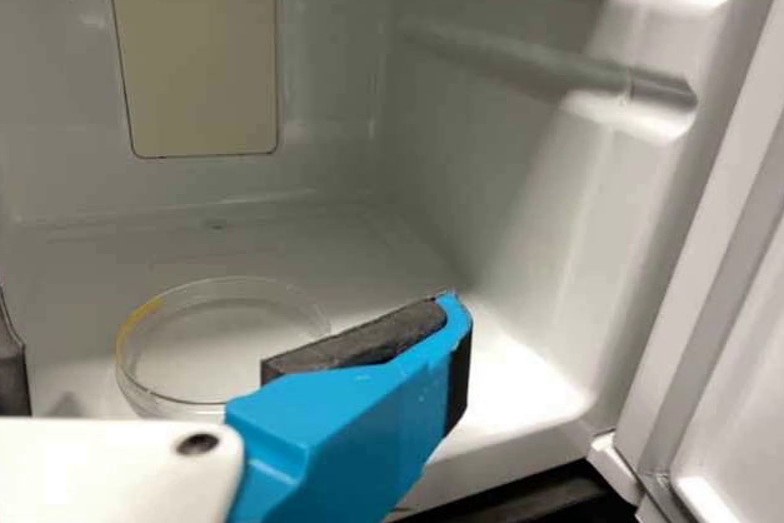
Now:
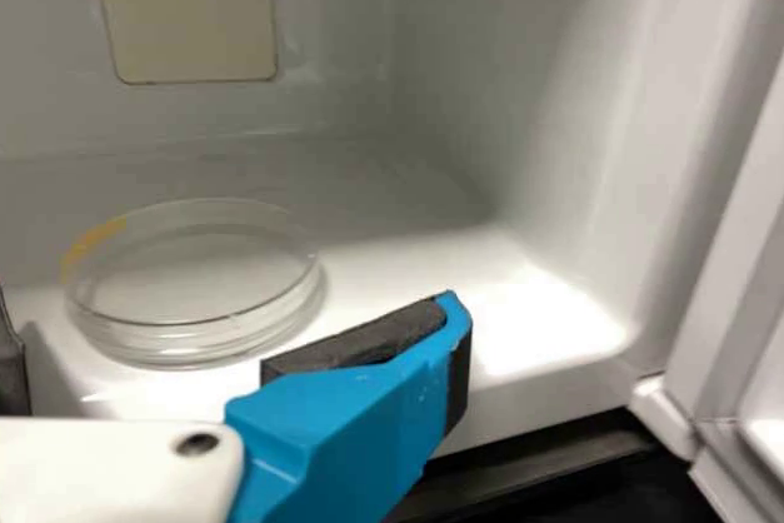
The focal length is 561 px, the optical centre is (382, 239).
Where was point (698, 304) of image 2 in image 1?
[640, 381]
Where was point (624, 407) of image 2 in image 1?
[584, 458]
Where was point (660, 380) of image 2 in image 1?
[612, 437]
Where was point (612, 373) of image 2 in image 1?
[573, 431]
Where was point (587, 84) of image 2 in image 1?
[553, 197]
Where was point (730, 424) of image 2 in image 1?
[664, 479]
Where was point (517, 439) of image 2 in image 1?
[496, 488]
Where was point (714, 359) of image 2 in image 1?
[653, 426]
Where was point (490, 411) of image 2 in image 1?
[477, 467]
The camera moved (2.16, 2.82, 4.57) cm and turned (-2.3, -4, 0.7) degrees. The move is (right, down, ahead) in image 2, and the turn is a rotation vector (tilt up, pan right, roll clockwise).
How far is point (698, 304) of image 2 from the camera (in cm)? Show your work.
In image 1: (640, 381)
Lens distortion: small
Corrected for the turn = (640, 381) rotated by (2.3, 4, -0.7) degrees = (688, 358)
Parallax in y = 358 - 304 = 54 px
Pixels from centre = 358 - 239 = 119 px
Depth = (focal length * move down - pixels from centre * move ahead) / parallax = (561 * 2.82 - 119 * 4.57) / 54 = (1582.02 - 543.83) / 54 = 1038.19 / 54 = 19.2 cm
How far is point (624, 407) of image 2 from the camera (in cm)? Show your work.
In image 1: (584, 458)
Lens distortion: small
Corrected for the turn = (584, 458) rotated by (2.3, 4, -0.7) degrees = (629, 435)
Parallax in y = 435 - 407 = 28 px
Pixels from centre = 435 - 239 = 196 px
Depth = (focal length * move down - pixels from centre * move ahead) / parallax = (561 * 2.82 - 196 * 4.57) / 28 = (1582.02 - 895.72) / 28 = 686.3 / 28 = 24.5 cm
